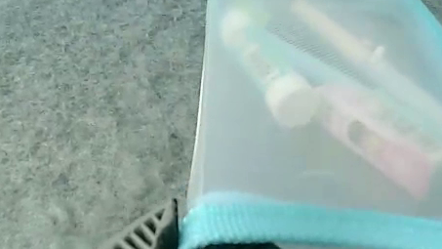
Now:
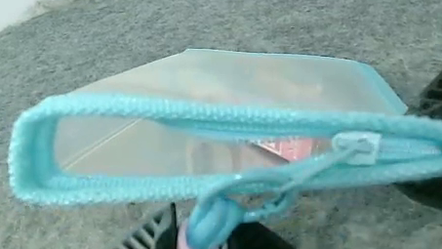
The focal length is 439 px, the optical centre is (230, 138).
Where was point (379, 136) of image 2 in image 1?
moved
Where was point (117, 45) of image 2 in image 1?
out of view
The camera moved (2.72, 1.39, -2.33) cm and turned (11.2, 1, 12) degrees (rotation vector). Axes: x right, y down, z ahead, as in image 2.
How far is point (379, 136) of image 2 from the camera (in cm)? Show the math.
In image 1: it moved, so can't triangulate
Estimated depth ≈ 11.2 cm
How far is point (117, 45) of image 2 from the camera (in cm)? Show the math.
In image 1: out of view, so can't triangulate
Estimated depth ≈ 36.6 cm
